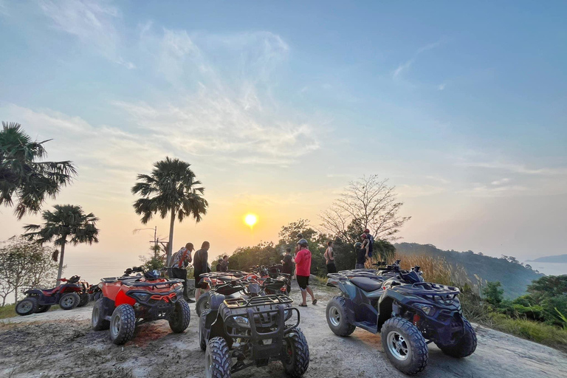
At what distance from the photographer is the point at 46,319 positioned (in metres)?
8.31

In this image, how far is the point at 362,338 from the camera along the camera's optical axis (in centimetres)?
556

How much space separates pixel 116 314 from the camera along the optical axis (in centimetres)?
538

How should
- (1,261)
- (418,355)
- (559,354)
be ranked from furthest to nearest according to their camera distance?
(1,261)
(559,354)
(418,355)

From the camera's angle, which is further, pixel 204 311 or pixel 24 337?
pixel 24 337

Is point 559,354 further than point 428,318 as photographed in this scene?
Yes

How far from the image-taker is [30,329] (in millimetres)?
6738

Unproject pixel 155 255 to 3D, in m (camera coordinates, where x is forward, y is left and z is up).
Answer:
(25.61, 11.30, -5.89)

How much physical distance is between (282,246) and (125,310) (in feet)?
55.5

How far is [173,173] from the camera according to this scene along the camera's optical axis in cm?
2425

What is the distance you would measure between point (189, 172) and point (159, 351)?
69.1 feet

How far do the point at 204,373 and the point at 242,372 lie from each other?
0.52 metres

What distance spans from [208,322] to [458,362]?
12.8 feet

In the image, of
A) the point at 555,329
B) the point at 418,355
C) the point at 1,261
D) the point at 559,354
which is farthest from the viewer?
the point at 1,261

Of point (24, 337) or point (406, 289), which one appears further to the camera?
point (24, 337)

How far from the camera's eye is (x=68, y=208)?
80.4 feet

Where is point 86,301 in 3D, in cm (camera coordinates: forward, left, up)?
(1209, 819, -469)

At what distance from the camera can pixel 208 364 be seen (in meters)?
3.43

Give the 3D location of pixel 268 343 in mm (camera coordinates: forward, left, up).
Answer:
(3525, 184, -1878)

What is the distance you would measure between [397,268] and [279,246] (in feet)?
56.9

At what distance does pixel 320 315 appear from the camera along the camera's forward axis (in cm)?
767

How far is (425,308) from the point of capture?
4.12 m

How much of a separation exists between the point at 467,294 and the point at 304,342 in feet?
24.3
